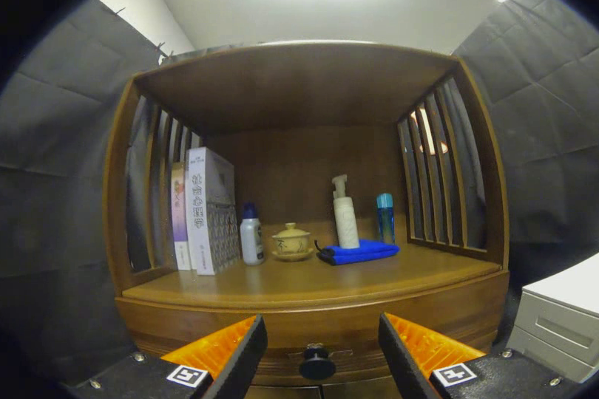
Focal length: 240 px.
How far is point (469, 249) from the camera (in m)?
0.347
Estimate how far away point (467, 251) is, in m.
0.350
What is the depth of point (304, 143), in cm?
59.8
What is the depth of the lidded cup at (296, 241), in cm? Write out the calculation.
Physical size: about 7.8 cm
Edges: (273, 243), (312, 240)
Size in the image = sqrt((312 - 273)^2 + (243 - 240)^2) = 39 px
Distance from the camera = focal length * physical size / size in the image = 240 * 7.8 / 39 = 48.0 cm
